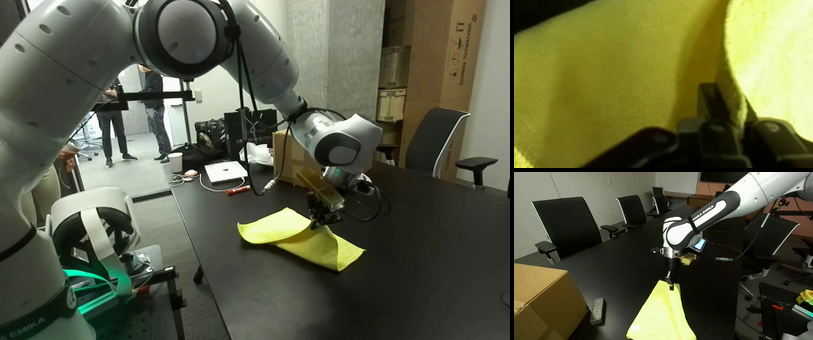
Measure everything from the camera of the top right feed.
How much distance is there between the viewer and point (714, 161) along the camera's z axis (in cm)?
10.4

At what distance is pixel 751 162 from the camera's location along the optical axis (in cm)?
13.6

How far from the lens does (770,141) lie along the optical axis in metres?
0.124

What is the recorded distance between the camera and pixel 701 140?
0.124 m

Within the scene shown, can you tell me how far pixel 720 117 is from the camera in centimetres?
14.0

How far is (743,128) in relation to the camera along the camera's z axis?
14.3 centimetres
